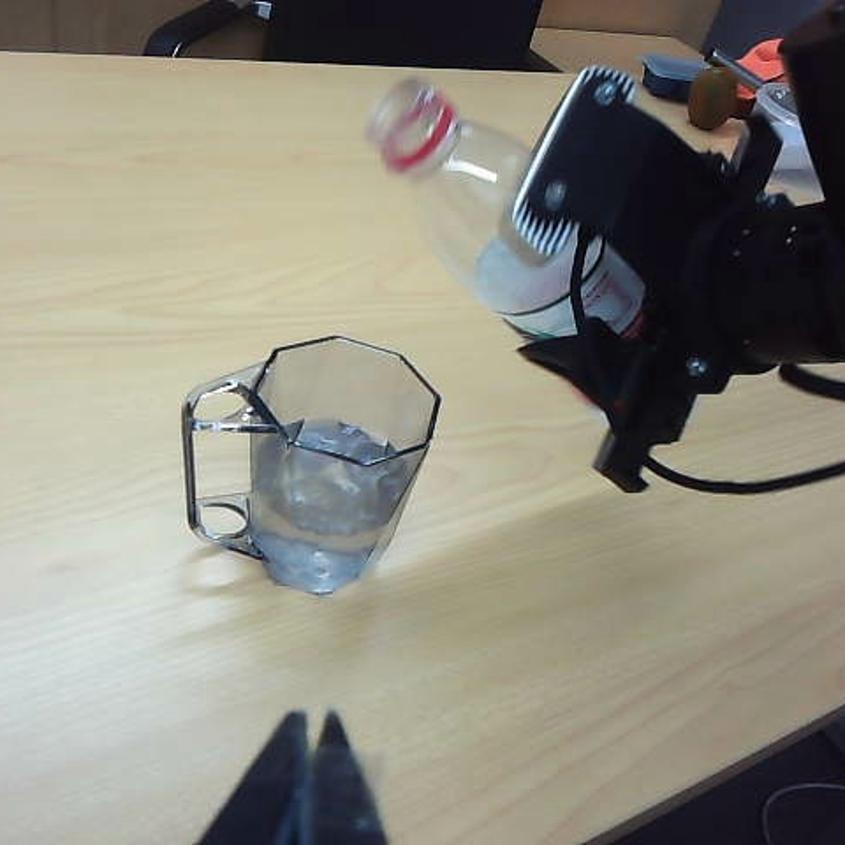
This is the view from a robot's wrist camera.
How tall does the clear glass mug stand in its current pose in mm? Approximately 104 millimetres
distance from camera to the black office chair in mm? Approximately 1295 millimetres
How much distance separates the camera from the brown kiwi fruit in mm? Approximately 970 millimetres
